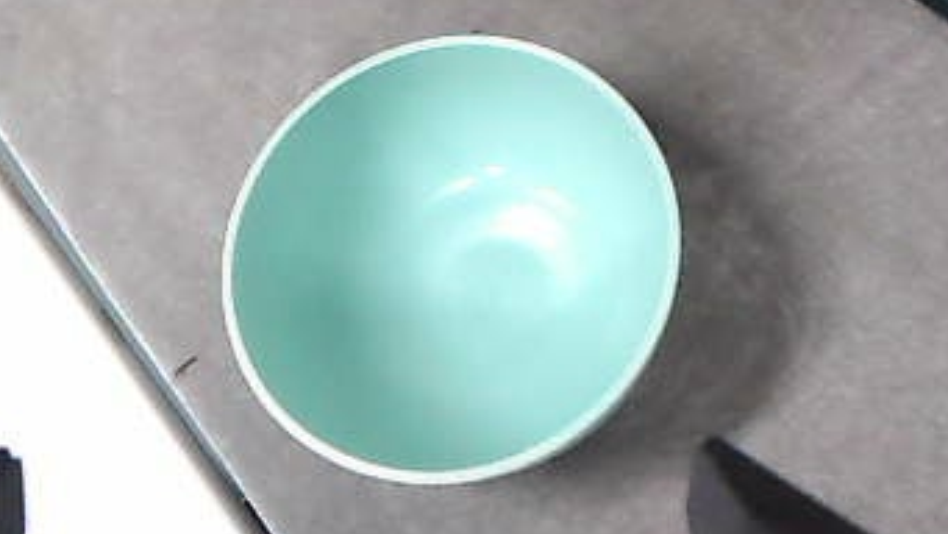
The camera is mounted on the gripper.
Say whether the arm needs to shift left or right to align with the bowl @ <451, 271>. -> right
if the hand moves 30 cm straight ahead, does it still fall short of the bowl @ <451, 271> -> no
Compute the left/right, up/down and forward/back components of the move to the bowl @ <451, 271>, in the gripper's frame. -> 2.8 cm right, then 8.7 cm down, then 23.3 cm forward
